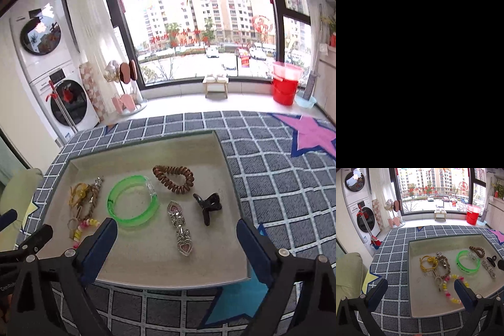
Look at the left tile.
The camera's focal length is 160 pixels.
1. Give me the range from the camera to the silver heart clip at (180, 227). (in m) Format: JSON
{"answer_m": 0.174}
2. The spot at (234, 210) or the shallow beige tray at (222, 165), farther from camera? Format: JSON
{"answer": "shallow beige tray at (222, 165)"}
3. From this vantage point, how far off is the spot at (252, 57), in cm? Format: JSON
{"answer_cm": 129.6}
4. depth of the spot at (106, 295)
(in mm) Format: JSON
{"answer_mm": 132}
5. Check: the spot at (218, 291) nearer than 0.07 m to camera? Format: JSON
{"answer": false}
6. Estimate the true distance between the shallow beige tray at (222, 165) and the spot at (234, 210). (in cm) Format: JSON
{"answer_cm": 6.6}
